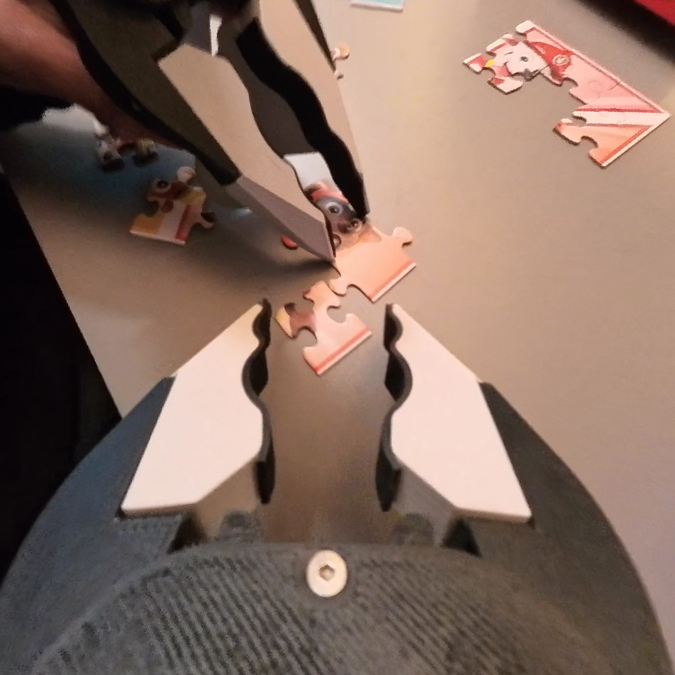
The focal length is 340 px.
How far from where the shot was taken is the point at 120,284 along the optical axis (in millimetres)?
177

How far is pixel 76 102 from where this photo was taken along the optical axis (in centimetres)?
12.8

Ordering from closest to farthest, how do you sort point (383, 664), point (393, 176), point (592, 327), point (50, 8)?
point (383, 664)
point (50, 8)
point (592, 327)
point (393, 176)

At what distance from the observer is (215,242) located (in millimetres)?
187

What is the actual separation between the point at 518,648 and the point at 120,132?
0.667 ft

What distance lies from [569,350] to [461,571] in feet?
0.516

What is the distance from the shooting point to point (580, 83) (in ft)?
0.755

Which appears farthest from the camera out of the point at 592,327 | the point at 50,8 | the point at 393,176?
the point at 393,176

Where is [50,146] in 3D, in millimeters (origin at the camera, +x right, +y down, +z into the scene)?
(-176, -118, 205)

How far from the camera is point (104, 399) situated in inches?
6.87

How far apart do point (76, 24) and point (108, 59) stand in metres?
0.011

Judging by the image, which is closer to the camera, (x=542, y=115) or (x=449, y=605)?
(x=449, y=605)

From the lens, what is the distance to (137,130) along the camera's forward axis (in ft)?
0.448

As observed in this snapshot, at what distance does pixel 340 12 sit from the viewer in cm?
25.0

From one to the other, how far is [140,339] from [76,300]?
0.139 ft

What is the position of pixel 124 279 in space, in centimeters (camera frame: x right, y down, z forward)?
(-11.3, -3.1, 17.8)

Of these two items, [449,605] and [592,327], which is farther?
[592,327]

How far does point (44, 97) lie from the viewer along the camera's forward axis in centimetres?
16.5

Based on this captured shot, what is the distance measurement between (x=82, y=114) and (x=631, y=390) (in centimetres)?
34.8

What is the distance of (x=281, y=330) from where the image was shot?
172mm

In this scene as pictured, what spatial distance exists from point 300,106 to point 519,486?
0.554ft

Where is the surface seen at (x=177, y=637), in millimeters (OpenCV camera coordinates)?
(-20, 38, 43)
